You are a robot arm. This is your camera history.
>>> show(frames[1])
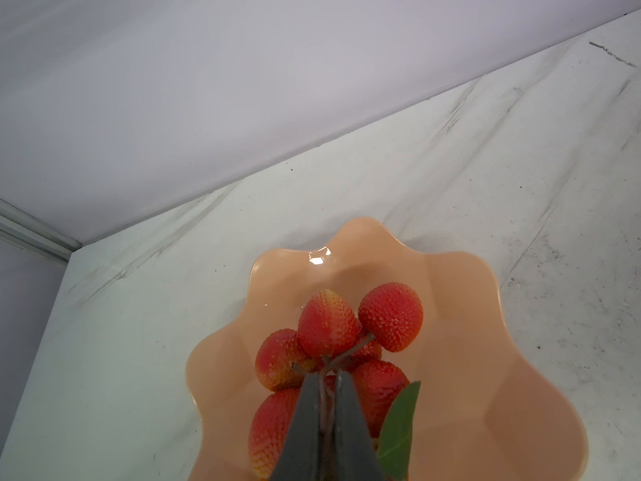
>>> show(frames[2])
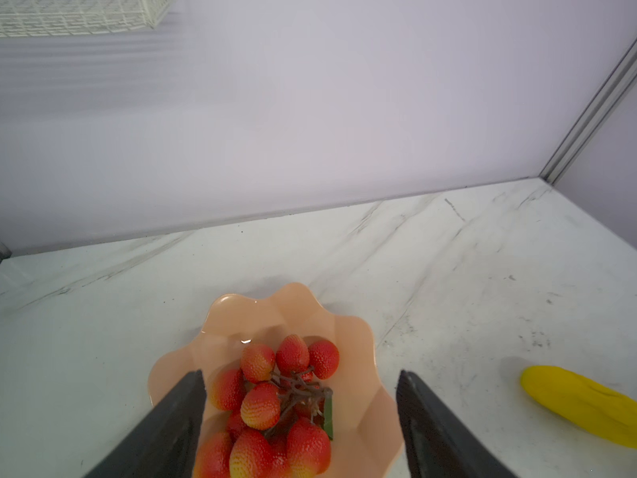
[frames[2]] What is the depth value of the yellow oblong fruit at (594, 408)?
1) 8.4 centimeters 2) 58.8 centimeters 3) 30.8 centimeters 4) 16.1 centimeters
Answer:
3) 30.8 centimeters
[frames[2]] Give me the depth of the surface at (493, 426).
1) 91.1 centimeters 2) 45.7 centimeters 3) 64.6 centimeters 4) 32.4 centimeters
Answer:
4) 32.4 centimeters
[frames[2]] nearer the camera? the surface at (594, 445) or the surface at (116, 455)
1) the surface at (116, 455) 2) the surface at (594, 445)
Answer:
1) the surface at (116, 455)
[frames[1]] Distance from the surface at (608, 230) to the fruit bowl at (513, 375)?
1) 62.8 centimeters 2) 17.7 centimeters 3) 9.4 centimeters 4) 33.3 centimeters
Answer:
2) 17.7 centimeters
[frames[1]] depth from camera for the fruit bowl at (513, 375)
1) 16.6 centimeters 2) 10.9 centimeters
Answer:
1) 16.6 centimeters
